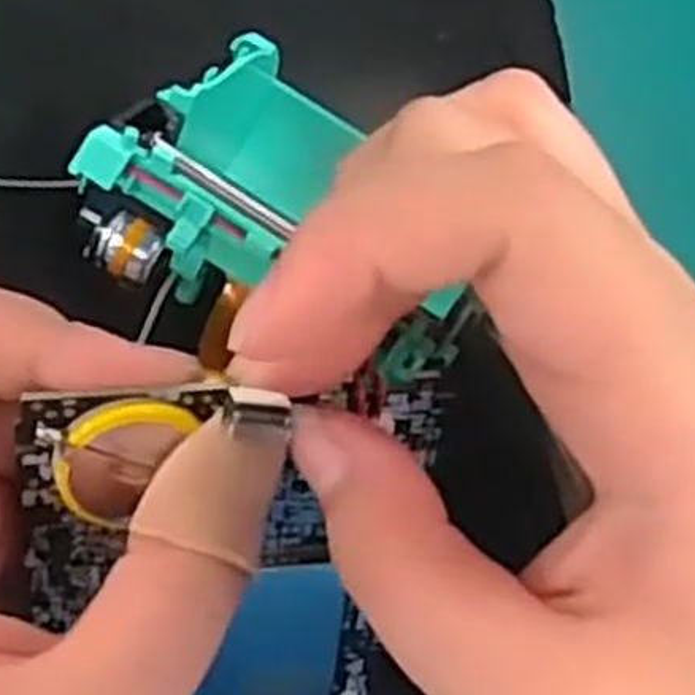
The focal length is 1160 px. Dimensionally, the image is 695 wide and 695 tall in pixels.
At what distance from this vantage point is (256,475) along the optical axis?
0.566 ft

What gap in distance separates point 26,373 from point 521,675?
0.080 m

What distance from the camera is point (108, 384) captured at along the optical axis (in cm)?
16.9

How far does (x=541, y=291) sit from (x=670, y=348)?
0.69 inches

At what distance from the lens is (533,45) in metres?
0.258

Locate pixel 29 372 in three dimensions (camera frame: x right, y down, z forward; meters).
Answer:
(-0.046, 0.003, 0.167)

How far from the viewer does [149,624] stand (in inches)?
6.49

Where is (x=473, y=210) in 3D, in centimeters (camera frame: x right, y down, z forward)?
(1.5, -1.6, 13.7)

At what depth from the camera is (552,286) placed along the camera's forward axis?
0.453 ft

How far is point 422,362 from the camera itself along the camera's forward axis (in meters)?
0.184

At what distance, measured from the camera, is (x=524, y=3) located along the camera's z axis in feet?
0.843

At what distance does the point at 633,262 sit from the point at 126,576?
8.3 centimetres

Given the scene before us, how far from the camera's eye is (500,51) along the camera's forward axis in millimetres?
257

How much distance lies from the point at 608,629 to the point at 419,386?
0.151ft

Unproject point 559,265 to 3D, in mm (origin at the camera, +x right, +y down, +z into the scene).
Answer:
(25, -10, 138)

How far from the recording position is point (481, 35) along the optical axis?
10.10 inches
